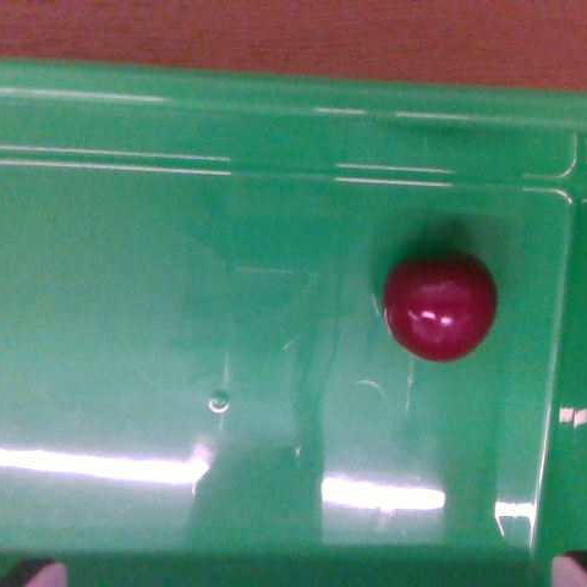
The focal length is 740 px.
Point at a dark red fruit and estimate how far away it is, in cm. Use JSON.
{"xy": [438, 300], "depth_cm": 33.0}
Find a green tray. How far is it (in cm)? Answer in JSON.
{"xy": [169, 391], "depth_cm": 37.5}
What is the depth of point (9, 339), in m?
0.363
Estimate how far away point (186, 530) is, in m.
0.386
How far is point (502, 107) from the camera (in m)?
0.237
